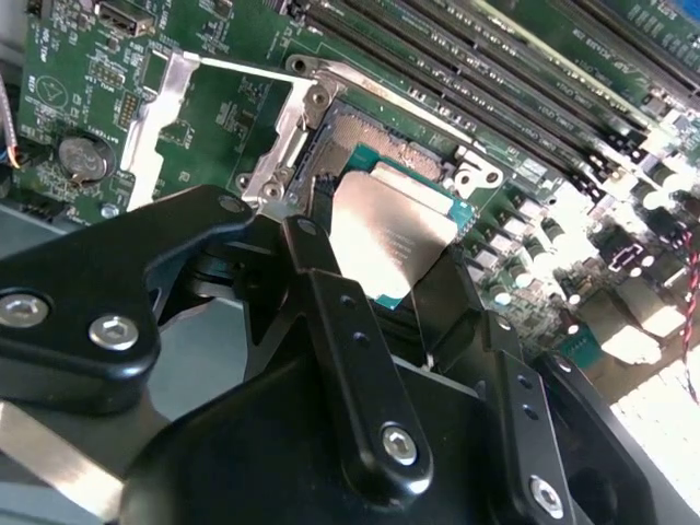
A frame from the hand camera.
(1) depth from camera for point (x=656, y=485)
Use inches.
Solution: ~3.4 inches
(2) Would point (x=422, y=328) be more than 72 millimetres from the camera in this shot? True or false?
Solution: true
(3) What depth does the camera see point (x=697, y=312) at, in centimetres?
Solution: ~19.9 centimetres
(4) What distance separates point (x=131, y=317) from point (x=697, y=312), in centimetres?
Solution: ~23.7 centimetres
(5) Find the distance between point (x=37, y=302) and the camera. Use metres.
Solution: ~0.060 metres
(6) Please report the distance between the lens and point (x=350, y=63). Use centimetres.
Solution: ~16.5 centimetres
